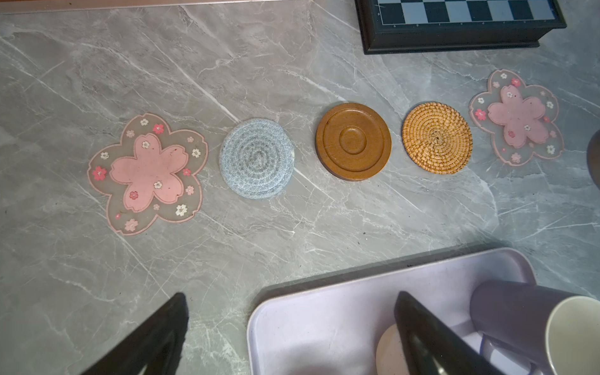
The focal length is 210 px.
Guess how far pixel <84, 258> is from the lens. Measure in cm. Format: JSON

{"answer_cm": 25.5}

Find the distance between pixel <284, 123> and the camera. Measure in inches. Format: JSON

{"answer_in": 12.3}

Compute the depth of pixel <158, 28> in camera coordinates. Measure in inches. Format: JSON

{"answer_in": 12.5}

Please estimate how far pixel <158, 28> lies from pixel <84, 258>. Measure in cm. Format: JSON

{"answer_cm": 32.3}

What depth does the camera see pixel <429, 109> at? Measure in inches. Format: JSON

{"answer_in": 13.1}

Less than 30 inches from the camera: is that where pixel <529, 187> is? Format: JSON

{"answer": true}

